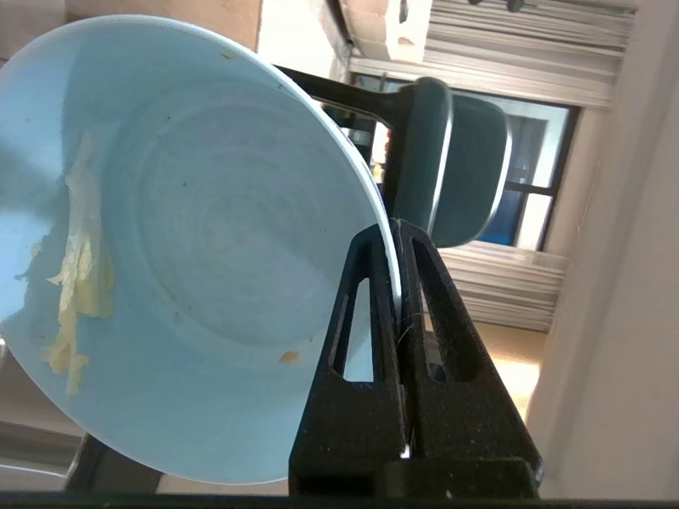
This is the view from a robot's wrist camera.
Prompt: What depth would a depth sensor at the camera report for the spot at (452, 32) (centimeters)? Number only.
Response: 411.2

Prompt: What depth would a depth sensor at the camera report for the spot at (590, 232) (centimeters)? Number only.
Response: 62.3

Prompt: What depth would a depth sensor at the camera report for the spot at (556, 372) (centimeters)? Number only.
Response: 67.1

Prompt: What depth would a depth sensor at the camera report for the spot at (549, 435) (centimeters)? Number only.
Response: 67.0

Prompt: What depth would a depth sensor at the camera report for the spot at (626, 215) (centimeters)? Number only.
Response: 54.4

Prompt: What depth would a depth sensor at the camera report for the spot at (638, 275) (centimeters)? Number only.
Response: 50.8

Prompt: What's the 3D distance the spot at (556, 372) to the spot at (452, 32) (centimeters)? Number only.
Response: 414.3

